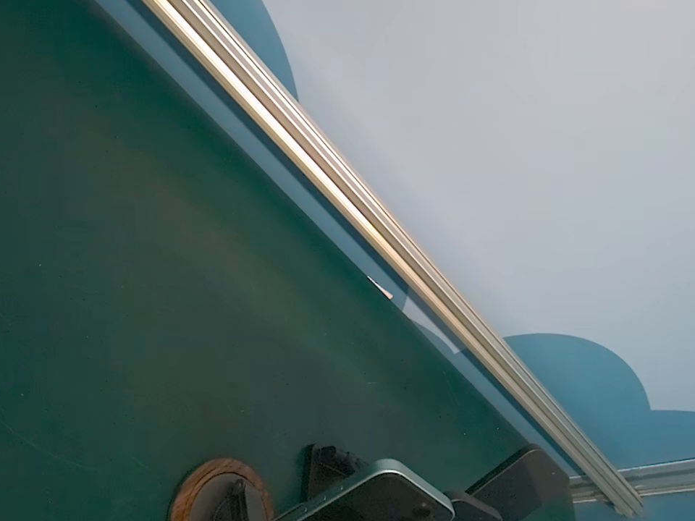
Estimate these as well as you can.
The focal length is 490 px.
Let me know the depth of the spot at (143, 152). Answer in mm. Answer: 417 millimetres.
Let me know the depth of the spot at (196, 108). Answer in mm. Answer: 491 millimetres.
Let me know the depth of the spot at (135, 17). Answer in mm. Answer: 454 millimetres.
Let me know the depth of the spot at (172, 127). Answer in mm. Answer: 455 millimetres.
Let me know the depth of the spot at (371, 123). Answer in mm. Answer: 500 millimetres.
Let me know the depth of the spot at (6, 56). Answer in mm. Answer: 352 millimetres.
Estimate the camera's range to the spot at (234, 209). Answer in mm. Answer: 479 millimetres.
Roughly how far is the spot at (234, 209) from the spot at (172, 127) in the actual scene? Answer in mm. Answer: 90 millimetres.
